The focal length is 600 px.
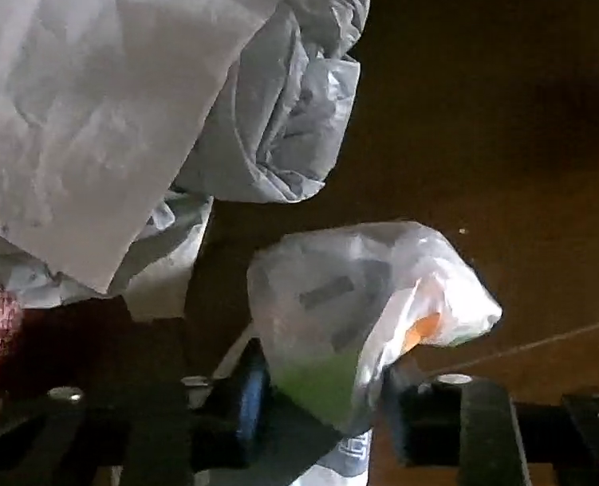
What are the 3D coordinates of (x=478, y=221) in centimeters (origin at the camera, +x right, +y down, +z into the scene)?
(5.1, -0.6, 16.7)

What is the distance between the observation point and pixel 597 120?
162 millimetres

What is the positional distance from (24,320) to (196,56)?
106 millimetres

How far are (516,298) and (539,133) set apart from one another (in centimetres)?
4.9

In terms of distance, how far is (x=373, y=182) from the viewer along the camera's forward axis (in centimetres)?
16.9

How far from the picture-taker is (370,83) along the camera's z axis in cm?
16.9

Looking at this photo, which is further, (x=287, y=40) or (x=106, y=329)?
(x=106, y=329)

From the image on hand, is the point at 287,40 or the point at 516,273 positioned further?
the point at 516,273

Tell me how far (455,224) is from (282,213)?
5.0 centimetres

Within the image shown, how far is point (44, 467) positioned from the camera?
0.073 metres

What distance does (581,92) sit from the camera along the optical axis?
0.163 meters

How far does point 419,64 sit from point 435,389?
0.103 meters

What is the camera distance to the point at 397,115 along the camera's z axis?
6.64 inches

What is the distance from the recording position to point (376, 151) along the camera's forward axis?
169mm

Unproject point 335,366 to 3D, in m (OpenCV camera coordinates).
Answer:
(0.007, 0.024, 0.114)

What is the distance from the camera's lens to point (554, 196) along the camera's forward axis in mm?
164

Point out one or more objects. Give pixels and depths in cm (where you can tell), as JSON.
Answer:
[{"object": "dark wooden floor", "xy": [571, 127], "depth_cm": 16.3}, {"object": "white paper sheet", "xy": [76, 79]}, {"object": "crumpled grey plastic bag", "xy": [300, 95]}, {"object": "small clear plastic bag", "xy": [372, 286]}]

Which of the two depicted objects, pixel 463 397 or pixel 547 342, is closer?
pixel 463 397
